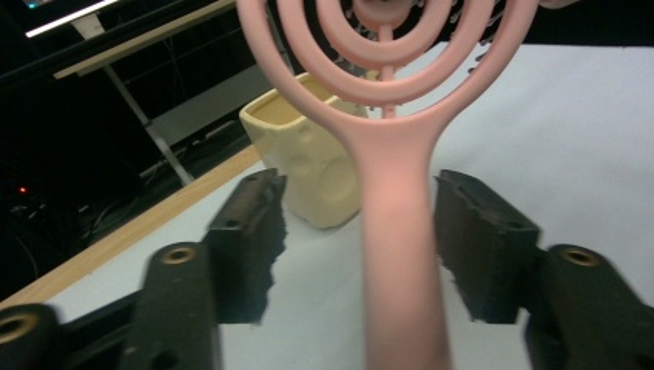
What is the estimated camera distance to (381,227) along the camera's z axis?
91 millimetres

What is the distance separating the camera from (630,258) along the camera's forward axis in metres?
0.20

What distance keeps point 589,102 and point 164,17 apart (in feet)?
3.43

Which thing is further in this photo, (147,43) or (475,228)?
(147,43)

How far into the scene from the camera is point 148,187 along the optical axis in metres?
1.83

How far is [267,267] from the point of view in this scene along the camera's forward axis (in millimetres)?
89

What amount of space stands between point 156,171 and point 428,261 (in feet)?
6.56

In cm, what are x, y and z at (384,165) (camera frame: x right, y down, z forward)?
(1.6, -0.6, 9.3)

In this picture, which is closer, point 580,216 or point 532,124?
point 580,216

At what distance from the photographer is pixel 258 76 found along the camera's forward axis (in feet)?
5.76

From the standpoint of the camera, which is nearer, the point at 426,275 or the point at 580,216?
the point at 426,275

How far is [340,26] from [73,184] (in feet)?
6.07

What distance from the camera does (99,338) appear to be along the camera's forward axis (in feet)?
0.21

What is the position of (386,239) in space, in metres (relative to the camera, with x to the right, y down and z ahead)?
(0.016, 0.015, 0.090)

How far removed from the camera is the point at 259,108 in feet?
0.96

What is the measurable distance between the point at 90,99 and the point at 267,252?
1629mm

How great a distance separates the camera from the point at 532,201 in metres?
0.26
